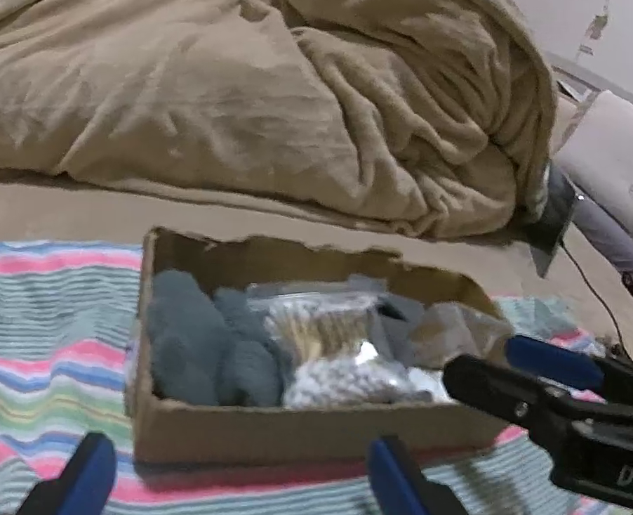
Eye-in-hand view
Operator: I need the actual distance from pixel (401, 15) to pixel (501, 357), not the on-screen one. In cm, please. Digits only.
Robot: 42.5
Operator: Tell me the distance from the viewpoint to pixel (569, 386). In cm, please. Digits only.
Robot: 19.6
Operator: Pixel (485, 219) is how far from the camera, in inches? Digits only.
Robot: 25.5
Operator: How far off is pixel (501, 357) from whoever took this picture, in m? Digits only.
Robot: 0.297
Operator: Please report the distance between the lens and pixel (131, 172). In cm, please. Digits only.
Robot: 42.5
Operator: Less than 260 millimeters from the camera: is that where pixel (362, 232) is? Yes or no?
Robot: no
